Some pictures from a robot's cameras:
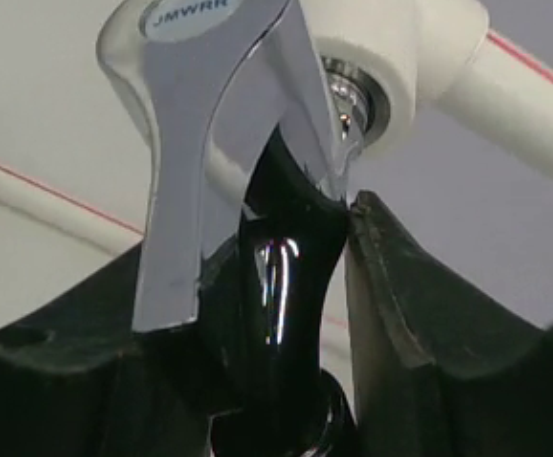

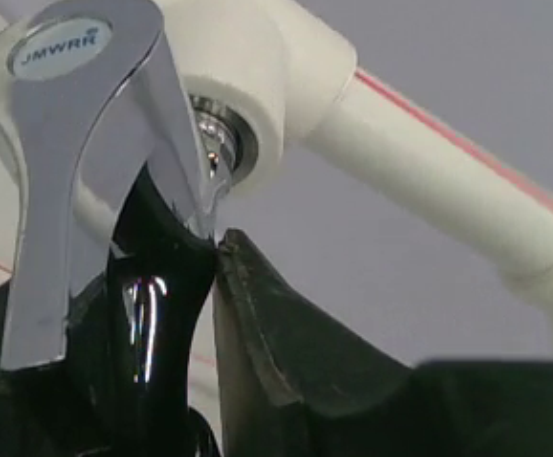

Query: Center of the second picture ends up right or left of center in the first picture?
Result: right
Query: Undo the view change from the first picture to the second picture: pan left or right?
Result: left
